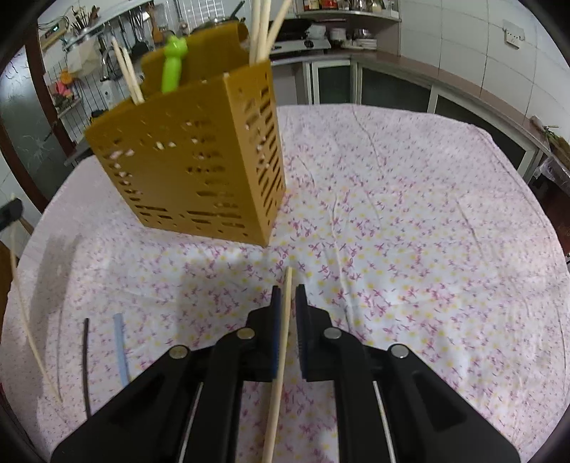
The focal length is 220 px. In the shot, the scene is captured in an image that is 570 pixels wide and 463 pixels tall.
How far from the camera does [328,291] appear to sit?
148 mm

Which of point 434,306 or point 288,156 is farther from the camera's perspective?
point 288,156

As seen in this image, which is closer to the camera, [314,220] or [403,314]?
[403,314]

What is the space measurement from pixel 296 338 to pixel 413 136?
1.008 ft

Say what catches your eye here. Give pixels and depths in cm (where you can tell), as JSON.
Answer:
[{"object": "pale blue stick", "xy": [120, 350], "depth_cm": 12.6}, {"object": "dark thin stick", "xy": [84, 366]}]

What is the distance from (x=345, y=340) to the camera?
2.77 inches

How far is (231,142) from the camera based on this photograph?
4.22 inches

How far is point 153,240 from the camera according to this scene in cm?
19.2

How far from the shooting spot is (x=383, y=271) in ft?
0.493

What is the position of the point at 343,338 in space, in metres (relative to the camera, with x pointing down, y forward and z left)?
(0.038, 0.072, -0.021)

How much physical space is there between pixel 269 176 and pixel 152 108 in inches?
3.91

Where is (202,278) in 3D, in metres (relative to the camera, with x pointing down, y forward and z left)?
(0.035, 0.164, 0.067)

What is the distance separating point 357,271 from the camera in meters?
0.154

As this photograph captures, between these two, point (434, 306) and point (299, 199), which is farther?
point (299, 199)

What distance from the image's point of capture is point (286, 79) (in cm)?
91.9

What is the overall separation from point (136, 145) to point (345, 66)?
1.275 m

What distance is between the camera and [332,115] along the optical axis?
0.313 metres

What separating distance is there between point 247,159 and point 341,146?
175 mm
